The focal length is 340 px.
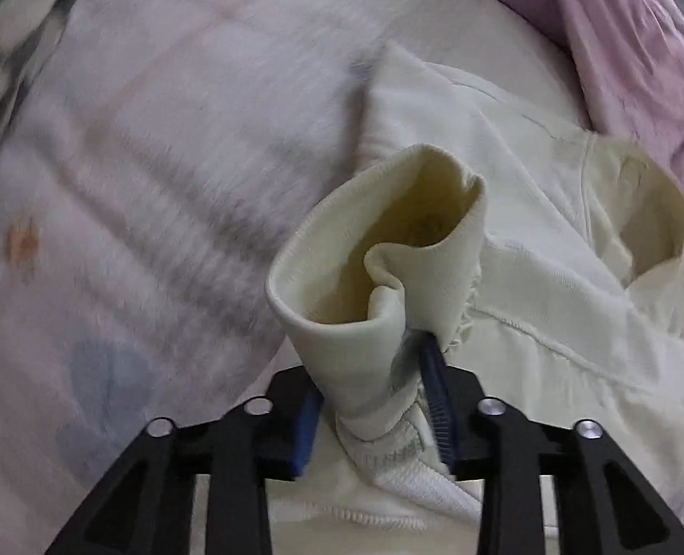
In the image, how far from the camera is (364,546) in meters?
0.14

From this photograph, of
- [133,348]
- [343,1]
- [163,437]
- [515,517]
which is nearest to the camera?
[515,517]

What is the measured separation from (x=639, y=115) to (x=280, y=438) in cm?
48.8

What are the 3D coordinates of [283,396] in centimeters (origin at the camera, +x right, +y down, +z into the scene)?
(-1.6, 3.3, 8.7)

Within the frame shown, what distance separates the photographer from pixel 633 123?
25.7cm

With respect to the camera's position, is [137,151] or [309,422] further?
[137,151]

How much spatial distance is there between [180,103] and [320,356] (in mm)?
184

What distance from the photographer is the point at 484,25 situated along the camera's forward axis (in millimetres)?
256

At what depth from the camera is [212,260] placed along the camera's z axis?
0.546 feet

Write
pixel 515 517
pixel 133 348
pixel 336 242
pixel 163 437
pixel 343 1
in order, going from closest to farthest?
pixel 515 517 < pixel 163 437 < pixel 336 242 < pixel 133 348 < pixel 343 1

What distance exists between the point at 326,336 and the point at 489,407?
0.145 feet

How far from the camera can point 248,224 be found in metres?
0.17

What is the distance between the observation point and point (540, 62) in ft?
0.89

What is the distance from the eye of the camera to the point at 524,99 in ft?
0.80

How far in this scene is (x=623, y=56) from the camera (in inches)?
8.85

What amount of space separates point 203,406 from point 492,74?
0.34 m

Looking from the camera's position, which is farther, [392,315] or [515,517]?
[392,315]

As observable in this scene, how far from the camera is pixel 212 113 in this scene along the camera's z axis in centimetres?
17.6

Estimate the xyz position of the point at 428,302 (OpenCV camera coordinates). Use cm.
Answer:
(2.6, 0.8, 9.8)

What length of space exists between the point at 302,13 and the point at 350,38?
0.154ft

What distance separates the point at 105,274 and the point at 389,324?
0.16 m

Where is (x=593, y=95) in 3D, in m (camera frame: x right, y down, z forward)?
(0.277, -0.203, 0.252)
